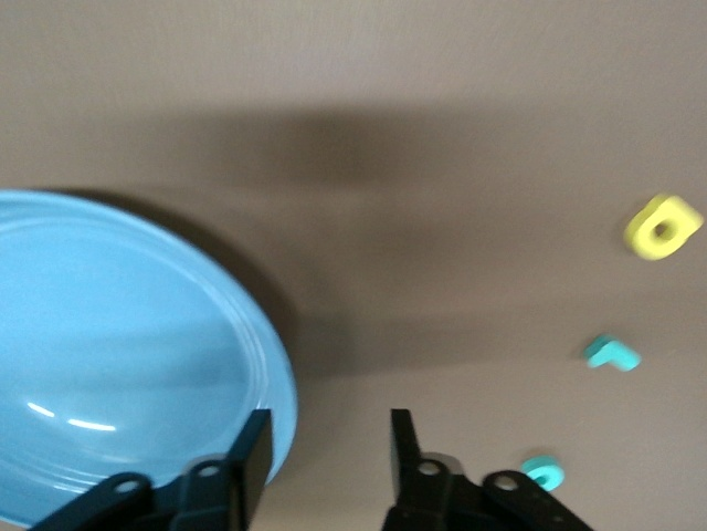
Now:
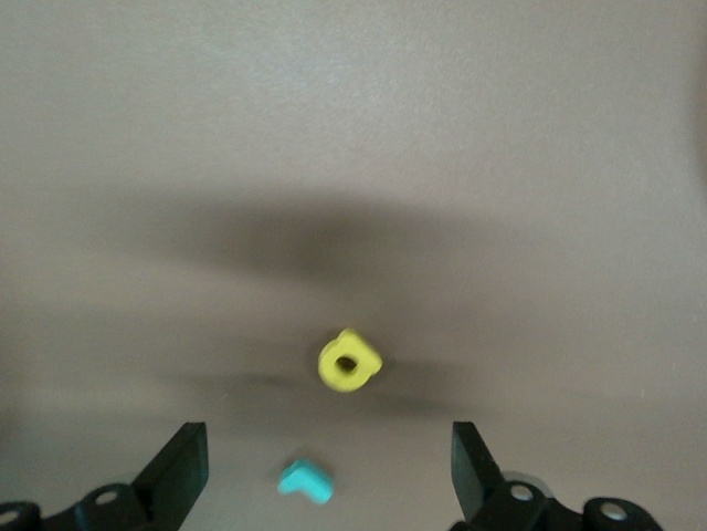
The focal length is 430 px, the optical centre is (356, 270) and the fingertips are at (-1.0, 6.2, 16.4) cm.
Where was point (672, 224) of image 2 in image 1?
out of view
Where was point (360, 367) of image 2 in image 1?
[678, 229]
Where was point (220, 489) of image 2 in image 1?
[527, 375]
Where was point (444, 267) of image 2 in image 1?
out of view
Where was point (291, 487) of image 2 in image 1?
[600, 361]
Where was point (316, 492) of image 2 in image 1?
[624, 361]
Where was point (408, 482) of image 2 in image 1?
out of view
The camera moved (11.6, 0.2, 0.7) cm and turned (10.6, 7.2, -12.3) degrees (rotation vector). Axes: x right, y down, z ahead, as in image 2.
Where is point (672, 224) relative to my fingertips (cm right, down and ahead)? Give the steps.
In image 1: out of view, so can't triangulate
Depth by eye ≈ 19.9 cm
Right of the camera ≈ 14.8 cm
Down from the camera ≈ -2.2 cm
From the fingertips = (right, down, depth) - fingertips = (14.8, -2.2, 19.9) - (-1.0, 6.2, 16.4) = (15.8, -8.4, 3.5) cm
Between the fingers? no
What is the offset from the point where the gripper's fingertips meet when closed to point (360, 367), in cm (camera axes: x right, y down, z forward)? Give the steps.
In image 1: (678, 229)
Lens distortion: small
Without the rotation = (678, 229) rotated by (-10.6, -7.2, 12.3) degrees = (597, 368)
Parallax in x = 597 - 360 = 237 px
Pixels from centre = 597 - 356 = 241 px
Depth = (focal length * move right - pixels from centre * move ahead) / parallax = (430 * 11.6 - 241 * 0.7) / 237 = (4988 - 168.7) / 237 = 4819.3 / 237 = 20.3 cm
Right of the camera = (x - centre x) * depth / focal length = (360 - 356) * 20.3 / 430 = 0.2 cm
Down from the camera = (y - centre y) * depth / focal length = (367 - 270) * 20.3 / 430 = 4.6 cm
From the fingertips = (right, down, depth) - fingertips = (0.2, 4.6, 20.3) - (-1.0, 6.2, 16.4) = (1.2, -1.6, 3.9) cm
Between the fingers? no
